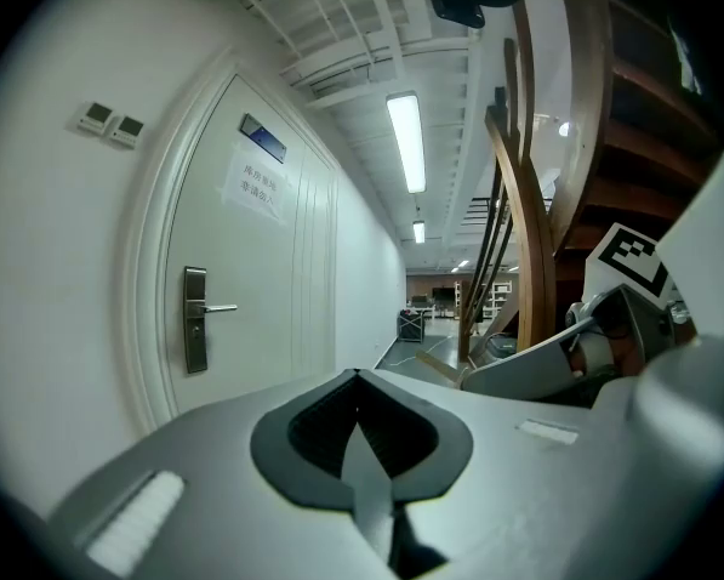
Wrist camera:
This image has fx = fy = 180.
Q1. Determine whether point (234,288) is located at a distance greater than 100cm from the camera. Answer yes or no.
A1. no

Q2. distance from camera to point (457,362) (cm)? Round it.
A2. 265cm

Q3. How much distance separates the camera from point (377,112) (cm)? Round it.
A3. 111cm

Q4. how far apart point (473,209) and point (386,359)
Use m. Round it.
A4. 3.08m

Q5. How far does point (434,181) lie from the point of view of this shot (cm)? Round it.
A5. 207cm

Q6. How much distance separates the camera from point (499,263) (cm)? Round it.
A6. 131cm

